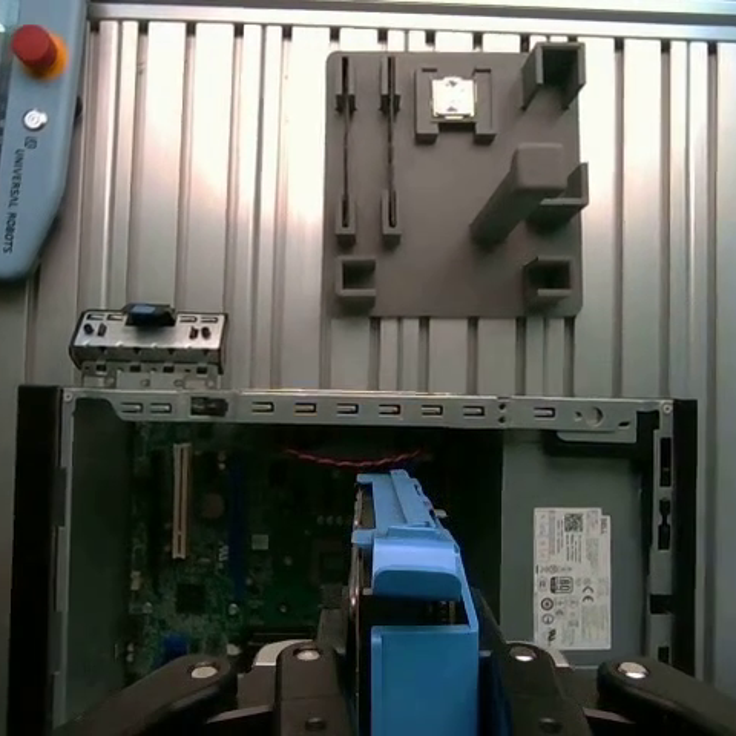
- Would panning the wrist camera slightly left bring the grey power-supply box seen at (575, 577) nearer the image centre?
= no
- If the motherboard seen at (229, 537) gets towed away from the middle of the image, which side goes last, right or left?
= right
